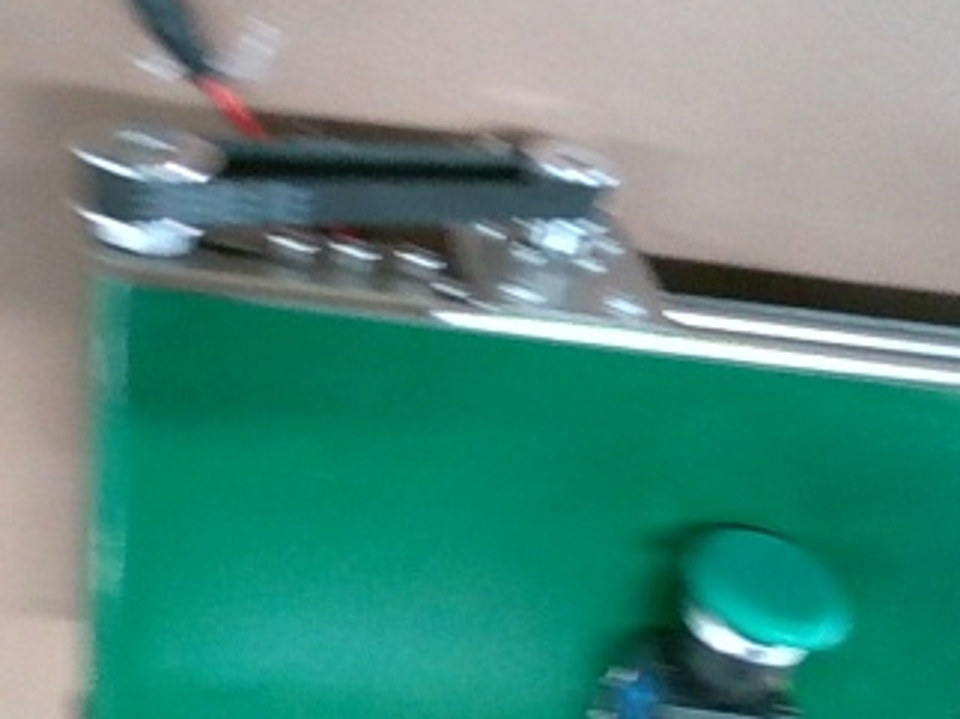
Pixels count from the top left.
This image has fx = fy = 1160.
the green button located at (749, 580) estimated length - 0.044 meters
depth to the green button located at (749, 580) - 0.288 meters
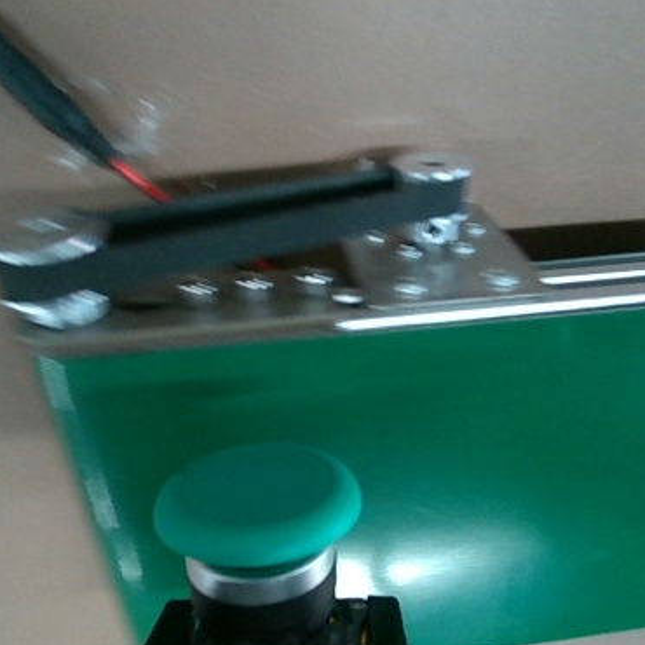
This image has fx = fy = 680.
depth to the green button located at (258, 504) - 0.125 meters
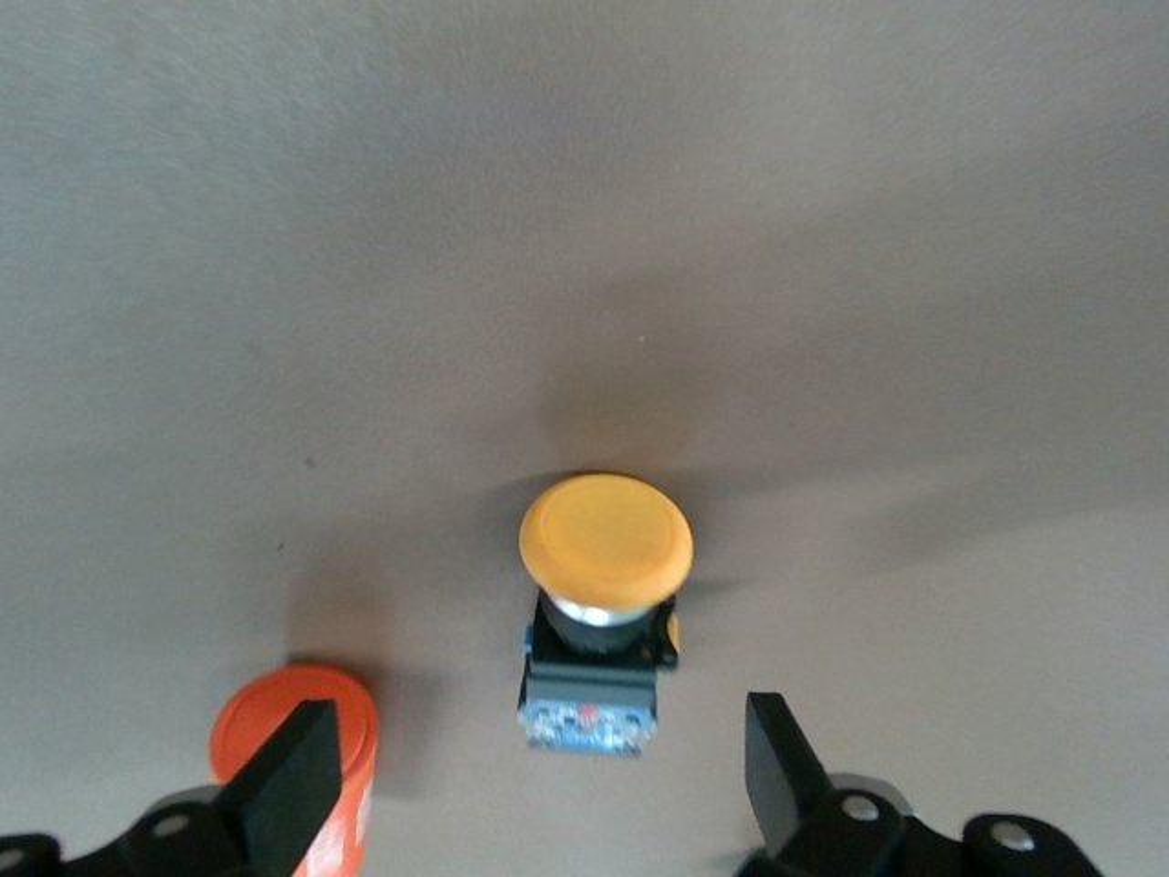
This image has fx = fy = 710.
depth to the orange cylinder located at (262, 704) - 0.206 meters
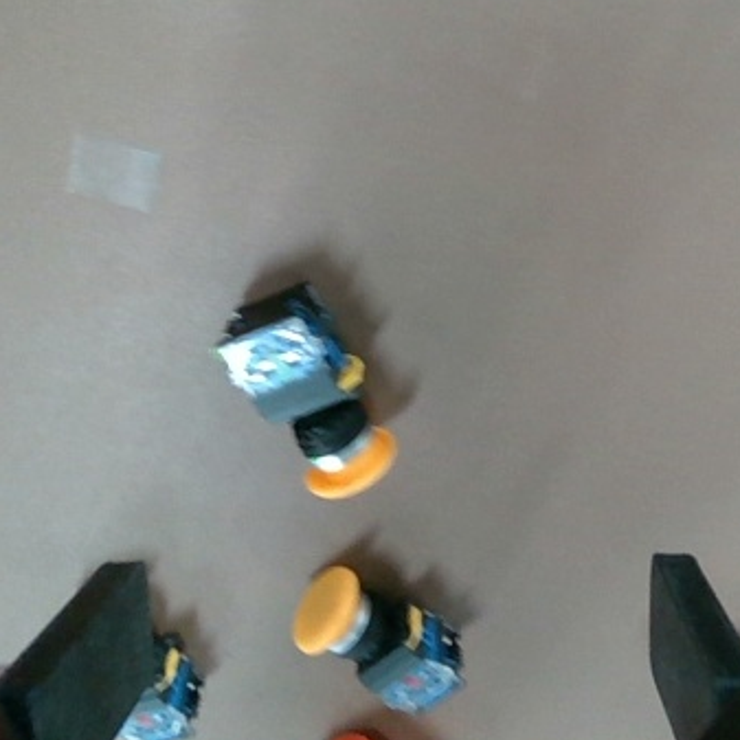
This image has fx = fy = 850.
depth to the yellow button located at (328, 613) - 0.368 meters
